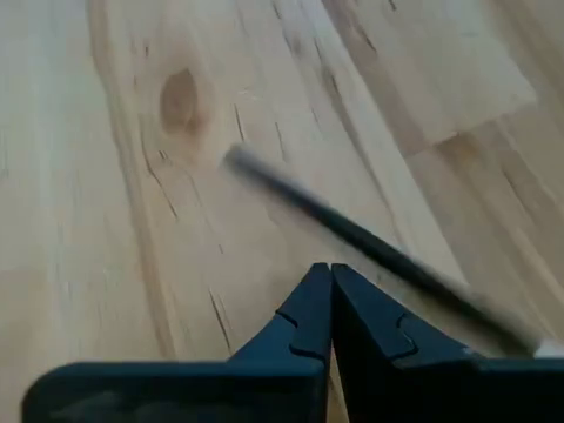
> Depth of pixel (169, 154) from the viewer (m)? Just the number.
0.143
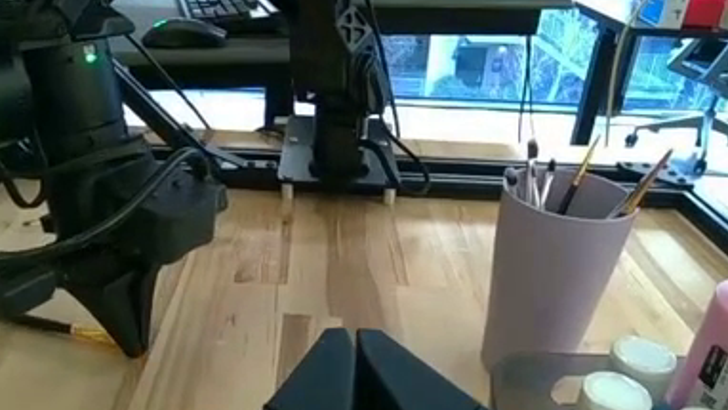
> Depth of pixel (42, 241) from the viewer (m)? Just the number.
0.521
